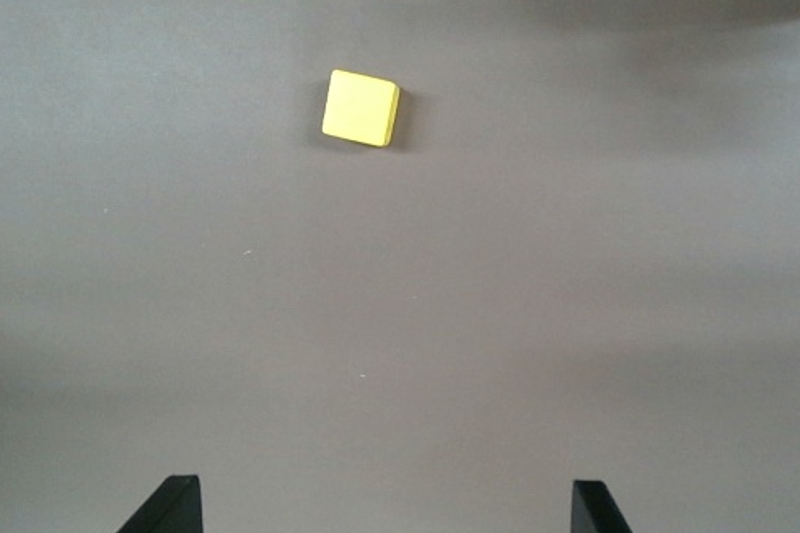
Relative to the gripper's current aim, how far over and up or down is the block?
(A) right: 43 mm; down: 145 mm (B) left: 43 mm; up: 145 mm (C) left: 43 mm; down: 145 mm (D) right: 43 mm; up: 145 mm
=> (B) left: 43 mm; up: 145 mm
What distance along the pointing axis separates the jaws from the block?
(A) 343 mm (B) 166 mm (C) 239 mm
=> (A) 343 mm
